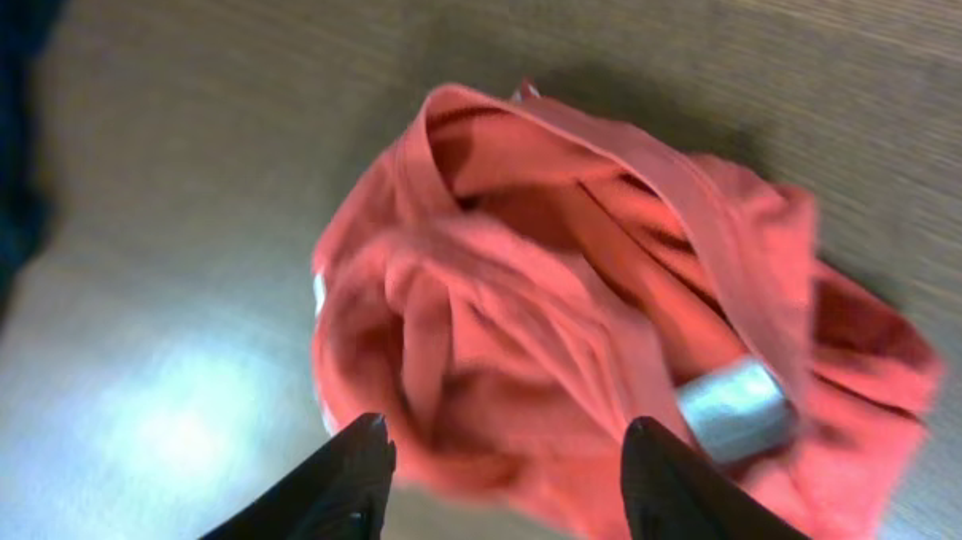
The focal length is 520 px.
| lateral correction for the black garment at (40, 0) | left |
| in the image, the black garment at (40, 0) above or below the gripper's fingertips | above |
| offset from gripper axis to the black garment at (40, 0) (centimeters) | left: 30.0, up: 8.2 |
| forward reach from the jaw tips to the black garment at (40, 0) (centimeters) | 29.3 |
